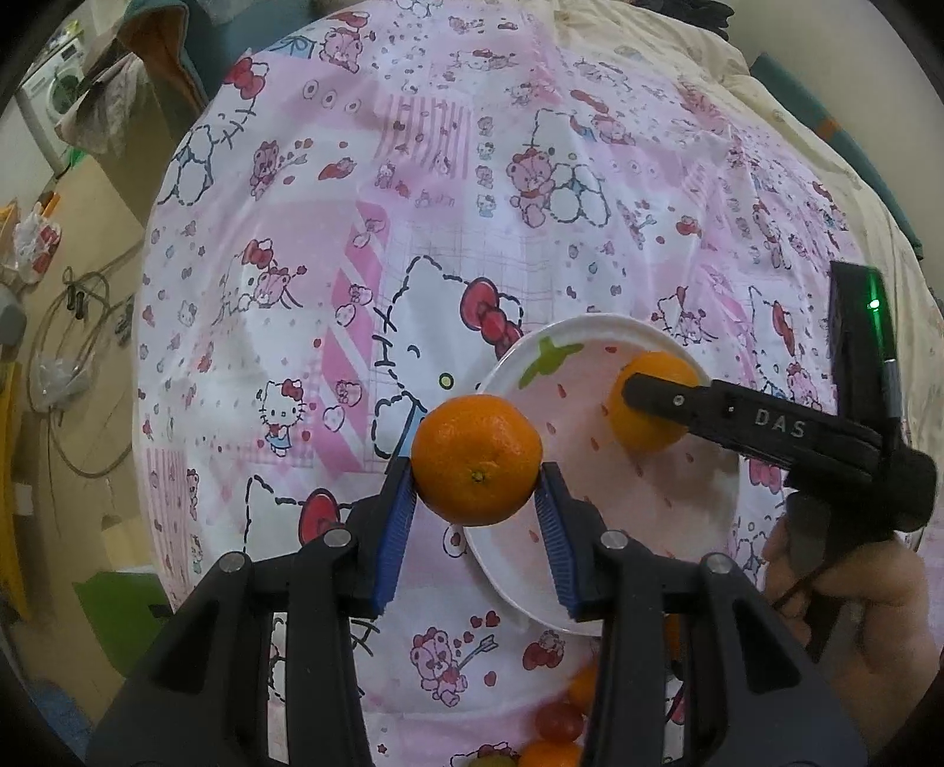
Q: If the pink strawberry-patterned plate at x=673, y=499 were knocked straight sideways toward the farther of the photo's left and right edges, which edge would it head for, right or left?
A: left
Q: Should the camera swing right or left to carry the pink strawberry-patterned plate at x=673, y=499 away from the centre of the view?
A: left
